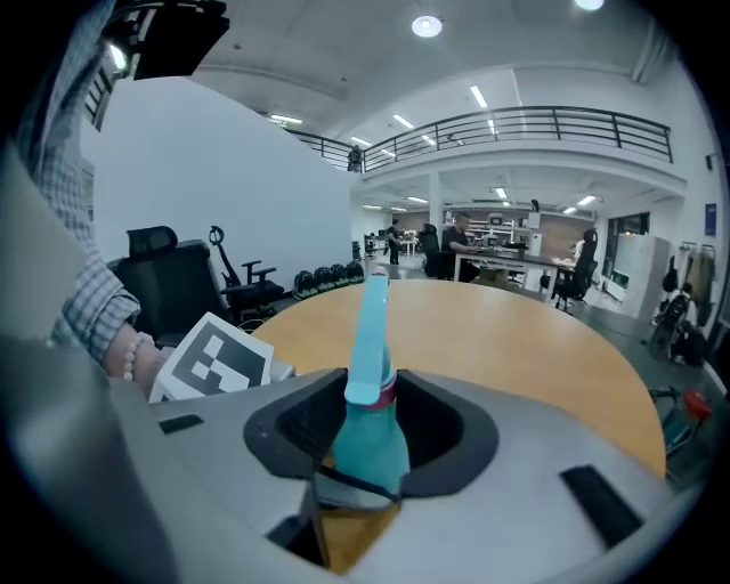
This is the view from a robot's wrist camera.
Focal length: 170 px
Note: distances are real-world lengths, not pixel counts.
measured distance pixel column 453, row 230 to pixel column 298, row 191: 2.5 m.
pink collar pixel: column 386, row 392
